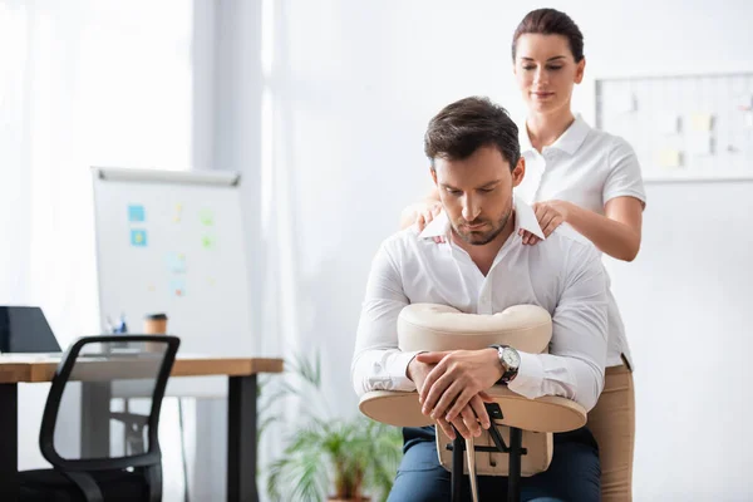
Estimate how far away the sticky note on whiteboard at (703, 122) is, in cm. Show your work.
Edges: (690, 121), (714, 121)
True size ~ 9.4 cm
Size in the image = 714 - 690 = 24 px
Focal length ~ 1010 px
Depth = focal length * true size / size in the image = 1010 * 9.4 / 24 = 395.6 cm
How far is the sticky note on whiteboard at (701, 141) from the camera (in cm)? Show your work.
Edges: (686, 143), (714, 143)
True size ~ 11.1 cm
Size in the image = 714 - 686 = 28 px
Depth = focal length * true size / size in the image = 1010 * 11.1 / 28 = 400.4 cm
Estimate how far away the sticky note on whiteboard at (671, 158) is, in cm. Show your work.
Edges: (658, 158), (684, 158)
True size ~ 10.2 cm
Size in the image = 684 - 658 = 26 px
Depth = focal length * true size / size in the image = 1010 * 10.2 / 26 = 396.2 cm
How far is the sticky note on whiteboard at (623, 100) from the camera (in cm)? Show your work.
Edges: (611, 101), (638, 101)
True size ~ 10.7 cm
Size in the image = 638 - 611 = 27 px
Depth = focal length * true size / size in the image = 1010 * 10.7 / 27 = 400.3 cm
